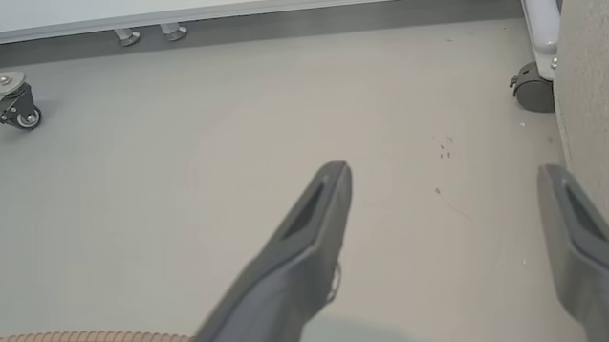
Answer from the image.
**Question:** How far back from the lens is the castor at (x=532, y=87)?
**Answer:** 51 centimeters

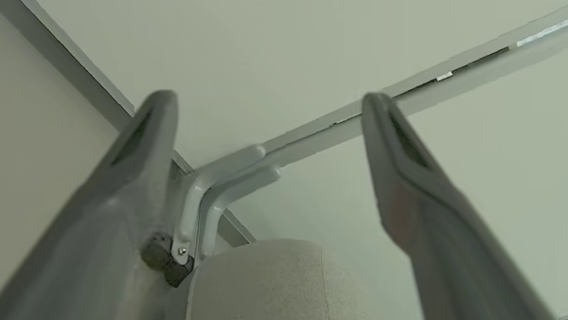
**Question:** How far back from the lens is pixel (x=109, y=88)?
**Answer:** 83 centimeters

